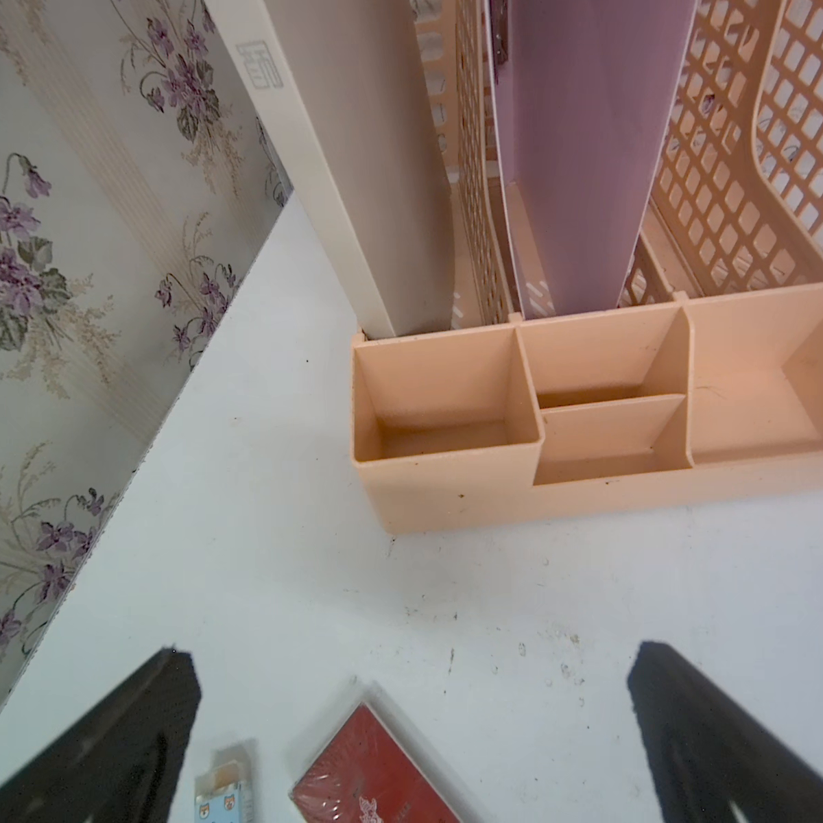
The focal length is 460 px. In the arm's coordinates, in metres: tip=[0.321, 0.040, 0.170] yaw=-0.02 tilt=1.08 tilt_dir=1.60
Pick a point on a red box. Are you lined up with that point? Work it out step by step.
Red box: at (372, 776)
Spot straight below the gripper: (446, 713)
Error right in the image ≈ -0.034 m
Error up in the image ≈ -0.023 m
Image right, in the arm's axes = (cos(yaw), sin(yaw)) = (cos(-0.02), sin(-0.02)) = (1.000, -0.020)
Image up, in the arm's axes = (-sin(yaw), cos(yaw)) = (0.020, 1.000)
Move = error right * image right + error up * image up = -0.034 * (1.000, -0.020) + (-0.023) * (0.020, 1.000) = (-0.034, -0.022) m
New position = tip + move = (0.321, 0.040) + (-0.034, -0.022) = (0.287, 0.018) m
Distance to move = sqrt((-0.034)^2 + (-0.022)^2) = 0.040 m
Lined up (within 0.02 m)? 0.040 >= 0.02, so no
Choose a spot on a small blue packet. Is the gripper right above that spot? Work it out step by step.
Small blue packet: at (223, 783)
Spot straight below the gripper: (446, 713)
Error right in the image ≈ -0.108 m
Error up in the image ≈ -0.027 m
Image right, in the arm's axes = (cos(yaw), sin(yaw)) = (cos(-0.02), sin(-0.02)) = (1.000, -0.020)
Image up, in the arm's axes = (-sin(yaw), cos(yaw)) = (0.020, 1.000)
Move = error right * image right + error up * image up = -0.108 * (1.000, -0.020) + (-0.027) * (0.020, 1.000) = (-0.109, -0.025) m
New position = tip + move = (0.321, 0.040) + (-0.109, -0.025) = (0.212, 0.015) m
Distance to move = sqrt((-0.109)^2 + (-0.025)^2) = 0.112 m
Lined up (within 0.02 m)? 0.112 >= 0.02, so no
